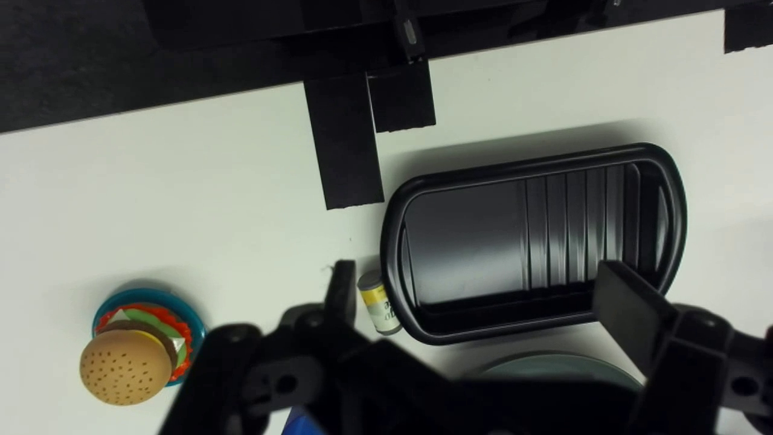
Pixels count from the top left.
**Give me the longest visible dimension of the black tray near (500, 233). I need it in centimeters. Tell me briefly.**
At its longest, the black tray near (500, 233) measures roughly 25.4 centimeters.

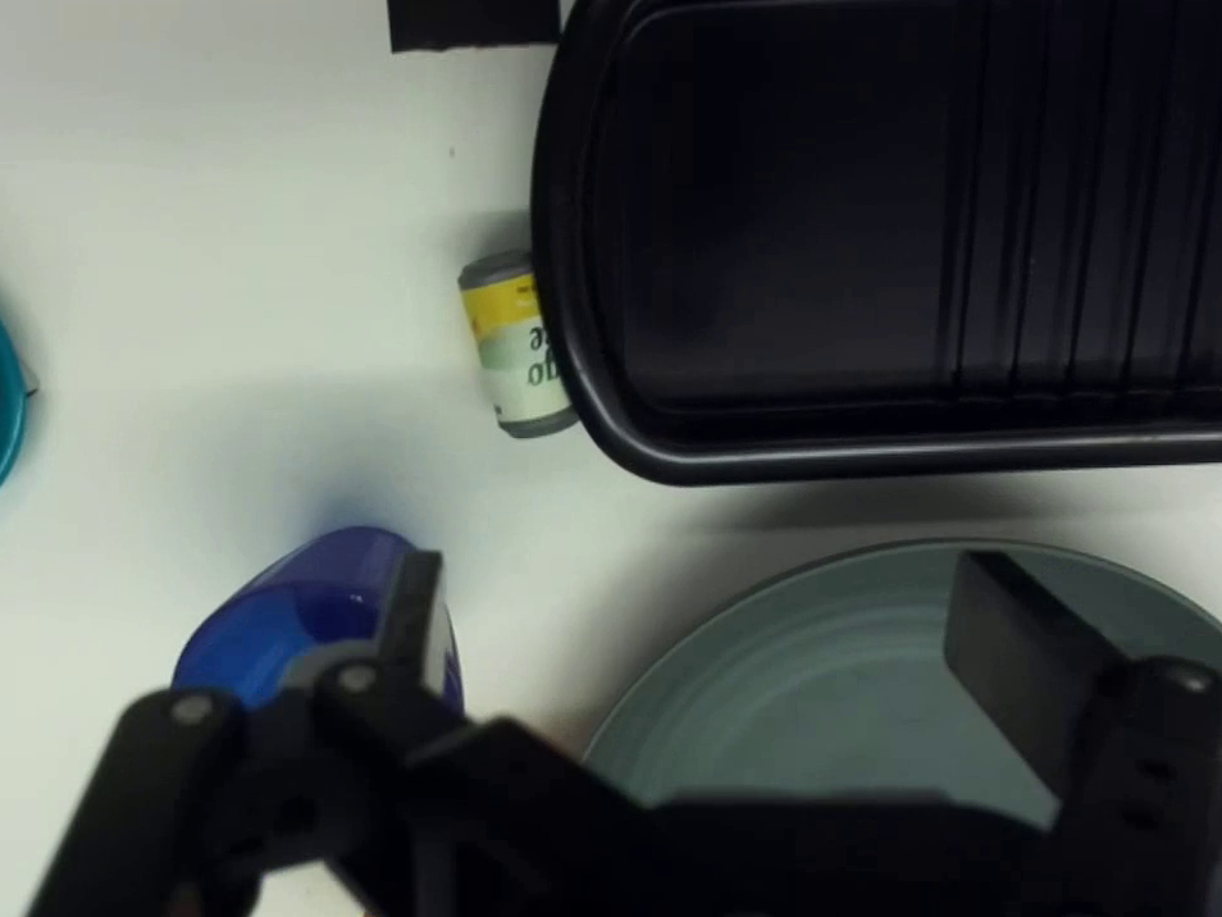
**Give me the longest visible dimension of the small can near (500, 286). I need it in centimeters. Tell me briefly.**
At its longest, the small can near (500, 286) measures roughly 5.4 centimeters.

